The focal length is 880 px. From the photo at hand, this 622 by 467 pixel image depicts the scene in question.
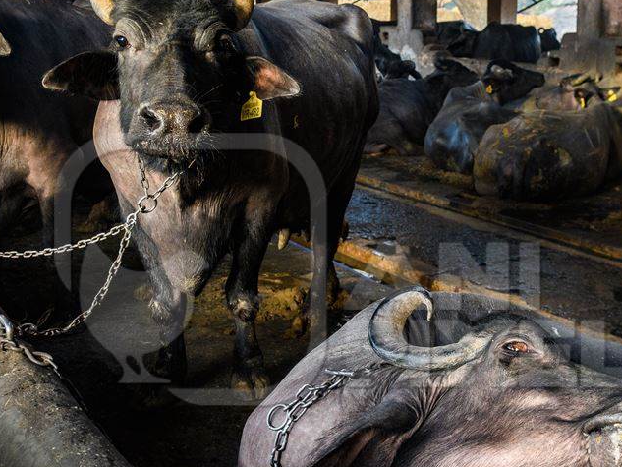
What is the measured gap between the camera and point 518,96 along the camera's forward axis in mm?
14768

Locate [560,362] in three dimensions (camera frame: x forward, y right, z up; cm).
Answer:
(268, 78, -40)

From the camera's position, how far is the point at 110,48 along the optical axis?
4.15 metres

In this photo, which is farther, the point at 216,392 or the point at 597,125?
the point at 597,125

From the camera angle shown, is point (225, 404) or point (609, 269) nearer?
point (225, 404)

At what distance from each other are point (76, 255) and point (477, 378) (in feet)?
16.9

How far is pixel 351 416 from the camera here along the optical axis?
2852mm

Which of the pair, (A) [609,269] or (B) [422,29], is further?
(B) [422,29]

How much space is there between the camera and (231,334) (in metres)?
5.50

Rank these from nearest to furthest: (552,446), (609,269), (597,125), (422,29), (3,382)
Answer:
(552,446), (3,382), (609,269), (597,125), (422,29)

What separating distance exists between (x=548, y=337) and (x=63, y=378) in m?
1.71

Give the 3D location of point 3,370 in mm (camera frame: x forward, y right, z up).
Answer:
(3173, -1089, -486)

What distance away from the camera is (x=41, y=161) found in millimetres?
5291

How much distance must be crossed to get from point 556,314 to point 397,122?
705 centimetres

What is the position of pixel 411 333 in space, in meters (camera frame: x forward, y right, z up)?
(3.18, 0.37, -0.37)

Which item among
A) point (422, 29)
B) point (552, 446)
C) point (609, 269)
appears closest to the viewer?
point (552, 446)

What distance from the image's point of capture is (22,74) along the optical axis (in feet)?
17.5

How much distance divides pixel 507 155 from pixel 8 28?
195 inches

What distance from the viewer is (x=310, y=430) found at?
9.55 ft

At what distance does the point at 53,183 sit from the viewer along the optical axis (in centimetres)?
535

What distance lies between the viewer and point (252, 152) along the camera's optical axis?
433 cm

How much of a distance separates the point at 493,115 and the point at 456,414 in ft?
27.0

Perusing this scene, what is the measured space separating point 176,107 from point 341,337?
1.17 metres
